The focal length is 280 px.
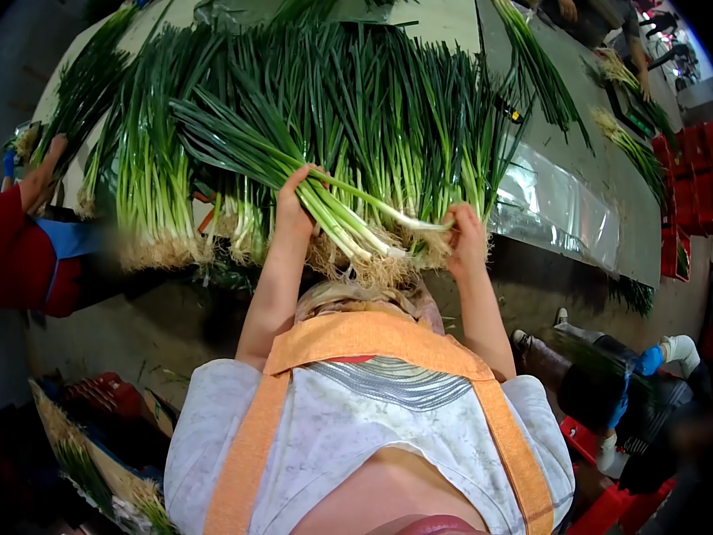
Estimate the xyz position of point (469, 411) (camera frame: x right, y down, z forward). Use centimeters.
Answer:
(10.5, 13.1, 21.3)

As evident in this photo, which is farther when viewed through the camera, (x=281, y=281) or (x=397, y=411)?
(x=281, y=281)

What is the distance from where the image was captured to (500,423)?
199mm

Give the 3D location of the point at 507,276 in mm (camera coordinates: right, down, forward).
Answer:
(879, 54, 1429)

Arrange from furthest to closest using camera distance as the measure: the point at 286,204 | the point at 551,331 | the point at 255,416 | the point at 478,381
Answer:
the point at 551,331 → the point at 286,204 → the point at 478,381 → the point at 255,416

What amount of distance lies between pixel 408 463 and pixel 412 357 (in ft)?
0.34

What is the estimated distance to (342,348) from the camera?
0.815 feet

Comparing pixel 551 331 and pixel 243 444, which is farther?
pixel 551 331

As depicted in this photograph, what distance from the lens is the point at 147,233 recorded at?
0.49m

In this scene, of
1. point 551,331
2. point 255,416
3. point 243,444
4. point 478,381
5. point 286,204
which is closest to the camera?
point 243,444

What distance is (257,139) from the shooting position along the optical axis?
41.0cm

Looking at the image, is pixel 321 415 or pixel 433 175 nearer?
pixel 321 415

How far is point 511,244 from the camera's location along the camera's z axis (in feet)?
4.55

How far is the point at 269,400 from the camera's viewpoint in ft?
0.70

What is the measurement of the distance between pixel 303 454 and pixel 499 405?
0.601 ft

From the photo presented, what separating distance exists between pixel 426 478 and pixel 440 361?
117mm

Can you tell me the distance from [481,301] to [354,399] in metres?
0.27

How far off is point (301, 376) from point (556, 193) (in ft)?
2.73

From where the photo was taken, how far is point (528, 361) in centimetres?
130.3

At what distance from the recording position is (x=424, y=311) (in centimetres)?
52.0

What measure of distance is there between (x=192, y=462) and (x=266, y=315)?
250 millimetres

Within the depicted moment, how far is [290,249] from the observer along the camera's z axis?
0.39 m

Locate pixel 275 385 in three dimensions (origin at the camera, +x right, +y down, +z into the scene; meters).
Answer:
(-0.074, 0.109, 0.230)
